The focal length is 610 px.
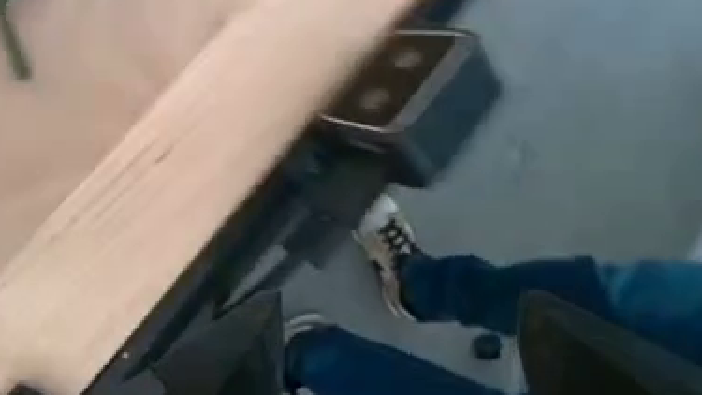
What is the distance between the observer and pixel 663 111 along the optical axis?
67.52 inches

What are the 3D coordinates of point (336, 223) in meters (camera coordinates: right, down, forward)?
(-0.005, 0.008, 0.193)

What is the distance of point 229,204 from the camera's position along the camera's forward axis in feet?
0.690

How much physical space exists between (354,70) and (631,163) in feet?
5.420

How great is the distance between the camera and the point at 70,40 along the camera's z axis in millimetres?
176

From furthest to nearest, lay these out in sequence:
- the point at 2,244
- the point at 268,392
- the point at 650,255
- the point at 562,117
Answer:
the point at 650,255
the point at 562,117
the point at 2,244
the point at 268,392

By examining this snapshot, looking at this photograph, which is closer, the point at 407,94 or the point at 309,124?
the point at 407,94

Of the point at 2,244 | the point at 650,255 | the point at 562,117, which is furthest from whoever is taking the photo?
the point at 650,255

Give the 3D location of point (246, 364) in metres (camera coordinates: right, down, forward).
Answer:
(-0.014, 0.022, 0.080)

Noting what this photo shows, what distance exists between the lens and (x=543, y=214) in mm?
1519

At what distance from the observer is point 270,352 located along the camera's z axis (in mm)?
94

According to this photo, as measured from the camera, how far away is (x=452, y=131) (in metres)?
0.190

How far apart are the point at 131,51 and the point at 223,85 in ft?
0.101

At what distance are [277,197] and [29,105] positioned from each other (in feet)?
0.280

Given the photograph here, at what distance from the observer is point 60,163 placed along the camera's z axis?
180mm

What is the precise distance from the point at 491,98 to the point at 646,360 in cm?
13.3

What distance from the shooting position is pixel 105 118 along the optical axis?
185 millimetres

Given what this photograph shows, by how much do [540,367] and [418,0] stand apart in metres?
0.177

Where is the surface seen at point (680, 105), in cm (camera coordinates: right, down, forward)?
(94.4, -26.2, 175.4)

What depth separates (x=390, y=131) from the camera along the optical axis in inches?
7.08

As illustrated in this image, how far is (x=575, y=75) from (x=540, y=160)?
8.88 inches

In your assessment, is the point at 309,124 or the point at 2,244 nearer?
the point at 2,244

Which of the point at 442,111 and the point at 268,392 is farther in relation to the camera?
the point at 442,111
